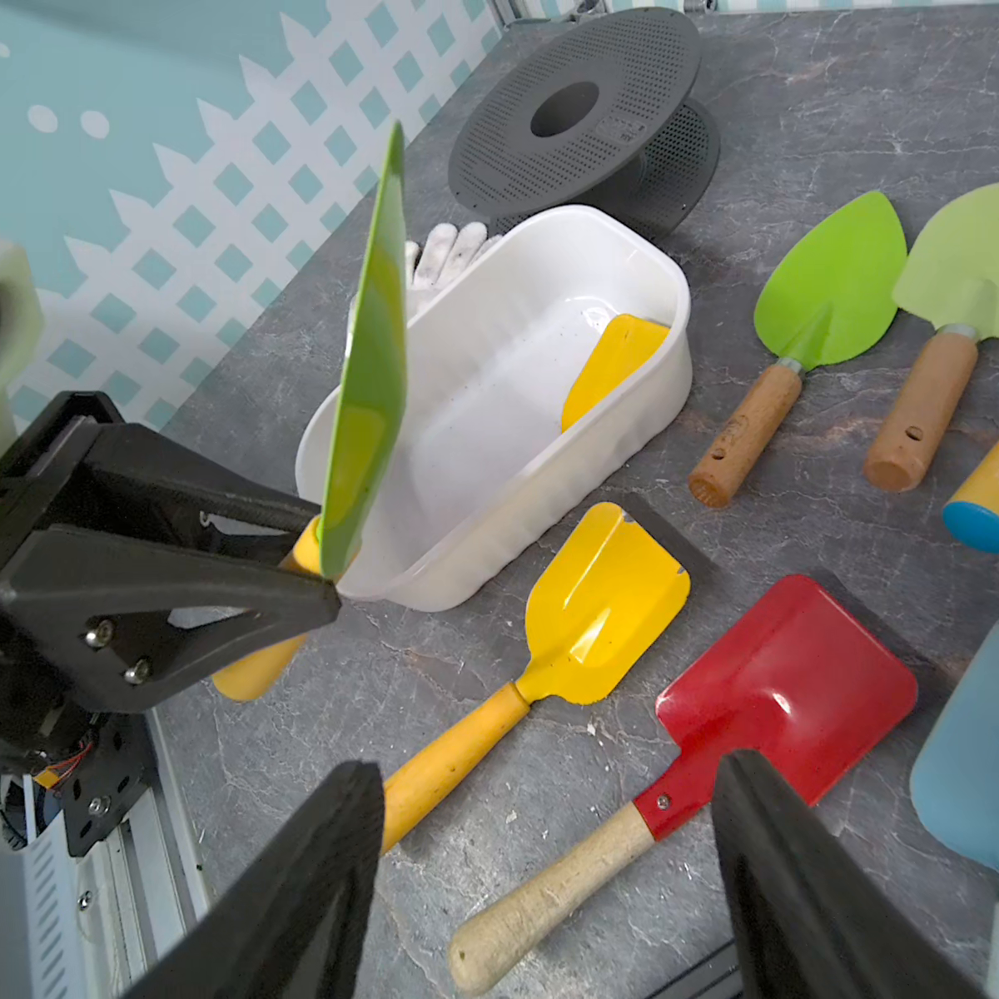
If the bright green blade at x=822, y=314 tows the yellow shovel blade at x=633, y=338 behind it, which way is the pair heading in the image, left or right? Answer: right
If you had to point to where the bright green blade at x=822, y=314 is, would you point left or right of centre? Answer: right
